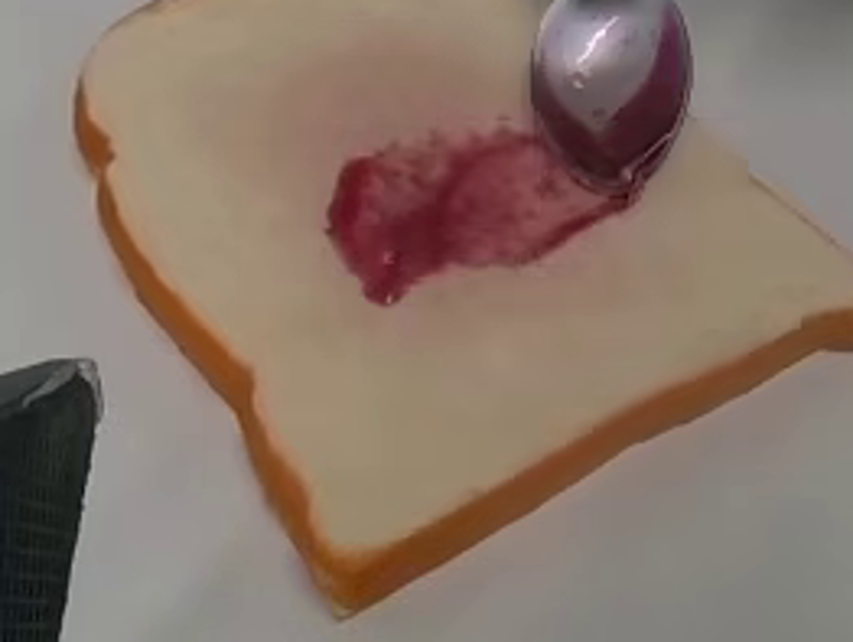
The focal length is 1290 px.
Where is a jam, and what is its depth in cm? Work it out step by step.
Pixel: (418, 210)
Edge pixels: (334, 241), (568, 172)
Apparent span = √((568 - 334)² + (241 - 172)²) = 244 px
Physical span ≈ 4.5 cm
Distance = focal length × physical span / apparent span = 1290 × 4.5 / 244 = 23.8 cm
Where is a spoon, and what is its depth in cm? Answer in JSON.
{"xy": [613, 40], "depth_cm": 22.2}
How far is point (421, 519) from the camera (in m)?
0.182
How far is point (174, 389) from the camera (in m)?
0.211
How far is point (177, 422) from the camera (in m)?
0.206
